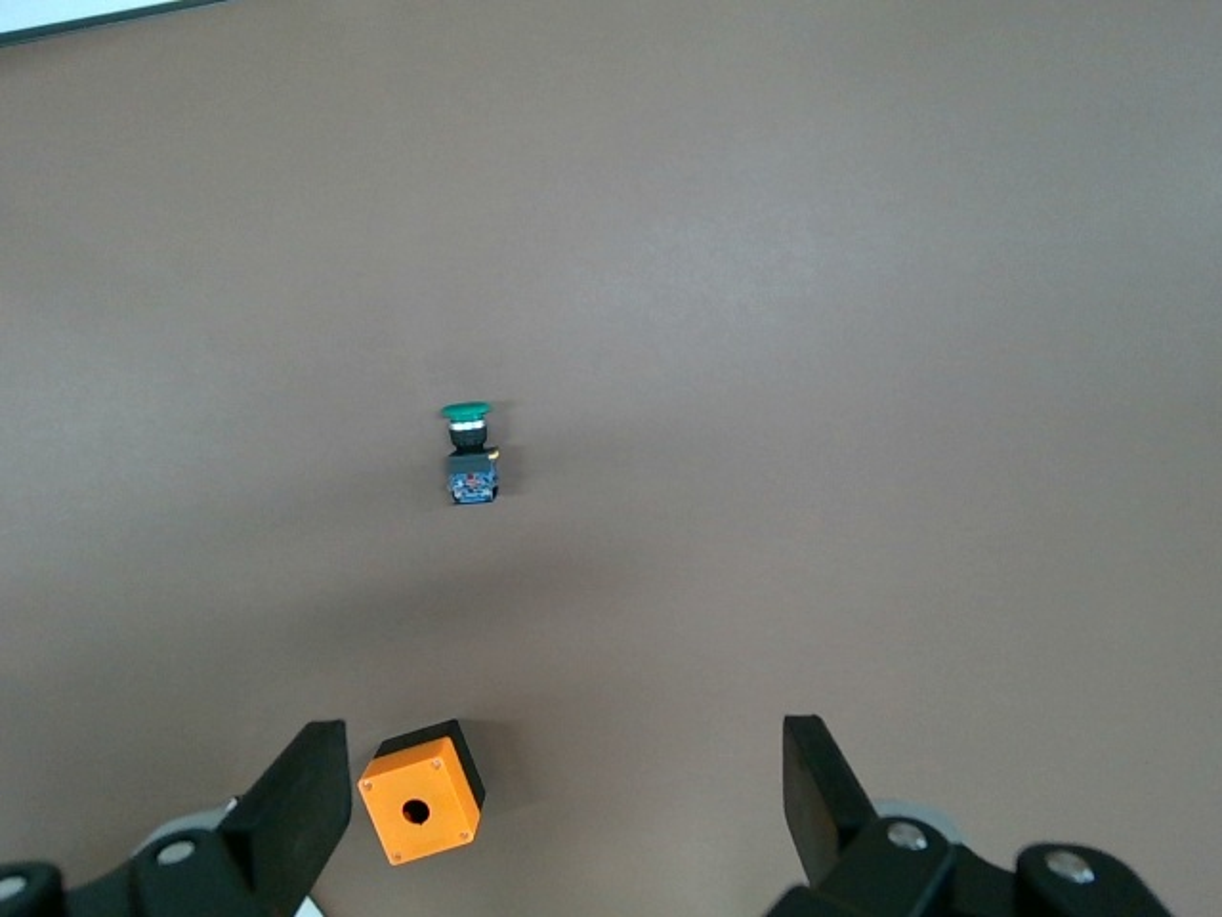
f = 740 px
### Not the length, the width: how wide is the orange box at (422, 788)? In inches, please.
about 3.6 inches

